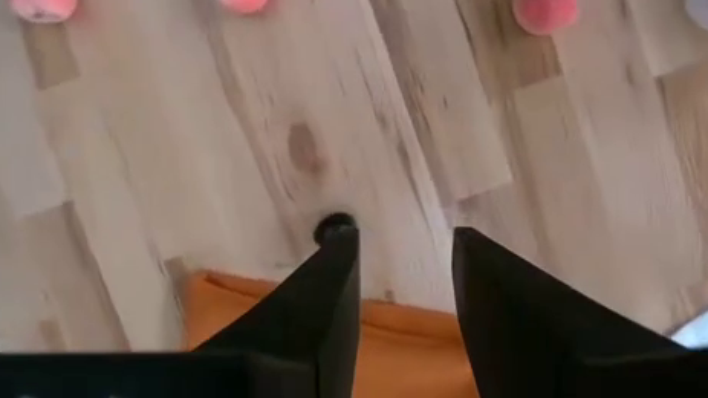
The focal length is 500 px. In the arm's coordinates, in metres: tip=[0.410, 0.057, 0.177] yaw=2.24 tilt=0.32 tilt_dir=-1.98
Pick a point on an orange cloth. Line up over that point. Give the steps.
Orange cloth: pixel (387, 323)
Going straight down, the gripper lands at: (433, 169)
Error right in the image: about -0.025 m
Error up in the image: about -0.093 m
Image right, in the arm's axes = (cos(yaw), sin(yaw)) = (cos(2.24), sin(2.24)) = (-0.620, 0.784)
Image up, in the arm's axes = (-sin(yaw), cos(yaw)) = (-0.784, -0.620)
Move = error right * image right + error up * image up = -0.025 * (-0.620, 0.784) + (-0.093) * (-0.784, -0.620) = (0.088, 0.038) m
Target = tip + move = (0.410, 0.057) + (0.088, 0.038) = (0.498, 0.095) m
Distance to move = sqrt(0.088^2 + 0.038^2) = 0.096 m
Lined up to begin with (within 0.02 m)? 0.096 >= 0.02, so no
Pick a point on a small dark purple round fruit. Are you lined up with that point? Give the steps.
Small dark purple round fruit: pixel (326, 222)
Going straight down, the gripper lands at: (433, 169)
Error right in the image: about -0.063 m
Error up in the image: about -0.033 m
Image right, in the arm's axes = (cos(yaw), sin(yaw)) = (cos(2.24), sin(2.24)) = (-0.620, 0.784)
Image up, in the arm's axes = (-sin(yaw), cos(yaw)) = (-0.784, -0.620)
Move = error right * image right + error up * image up = -0.063 * (-0.620, 0.784) + (-0.033) * (-0.784, -0.620) = (0.065, -0.029) m
Target = tip + move = (0.410, 0.057) + (0.065, -0.029) = (0.475, 0.028) m
Distance to move = sqrt(0.065^2 + (-0.029)^2) = 0.071 m
Lined up (within 0.02 m)? 0.071 >= 0.02, so no
